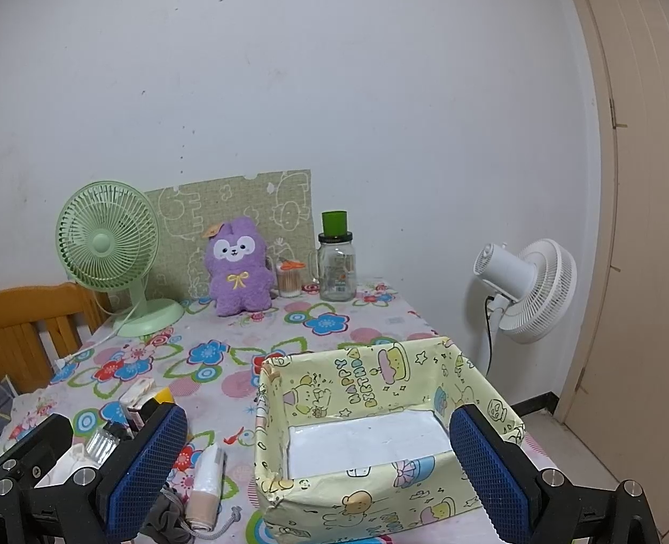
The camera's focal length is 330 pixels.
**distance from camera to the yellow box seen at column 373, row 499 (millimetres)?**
169

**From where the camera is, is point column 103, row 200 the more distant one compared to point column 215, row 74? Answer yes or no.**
no

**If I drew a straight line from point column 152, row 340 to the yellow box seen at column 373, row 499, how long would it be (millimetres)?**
549

